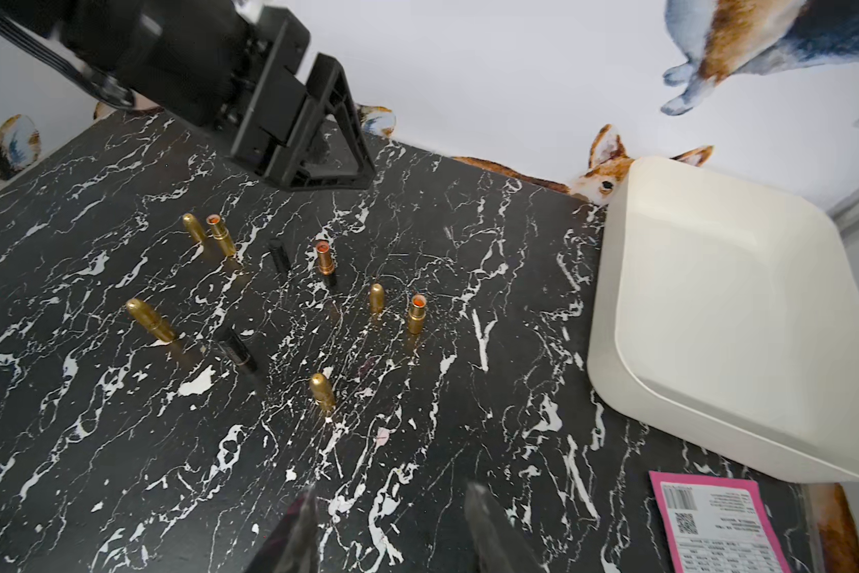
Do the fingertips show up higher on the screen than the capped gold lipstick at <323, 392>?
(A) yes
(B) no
(B)

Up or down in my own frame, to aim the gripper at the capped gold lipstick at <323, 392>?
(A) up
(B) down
(B)

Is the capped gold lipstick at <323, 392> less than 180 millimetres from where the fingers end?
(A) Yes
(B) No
(B)

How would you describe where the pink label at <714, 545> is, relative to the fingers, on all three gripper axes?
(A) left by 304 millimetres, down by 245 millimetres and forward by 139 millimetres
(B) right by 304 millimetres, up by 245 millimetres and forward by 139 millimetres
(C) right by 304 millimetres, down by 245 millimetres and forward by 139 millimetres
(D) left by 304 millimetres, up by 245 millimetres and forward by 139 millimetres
(C)

